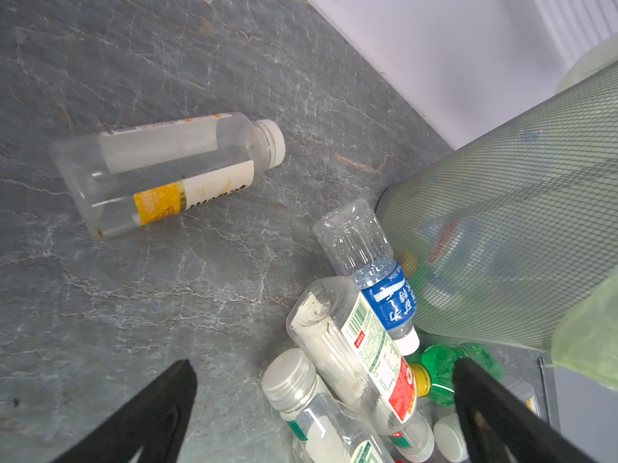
From the viewpoint of this photo, the spot at pixel 159,39 is 23.6 cm away.
Looking at the spot at pixel 132,67 and the spot at pixel 391,97, the camera sits closer to the spot at pixel 132,67.
The spot at pixel 101,86 appears at a camera distance of 20.4 cm.
The range from the camera to the spot at pixel 95,410 is 16.8 cm.
As the crow flies, the spot at pixel 95,410 to the spot at pixel 132,67 is 23.8 cm.
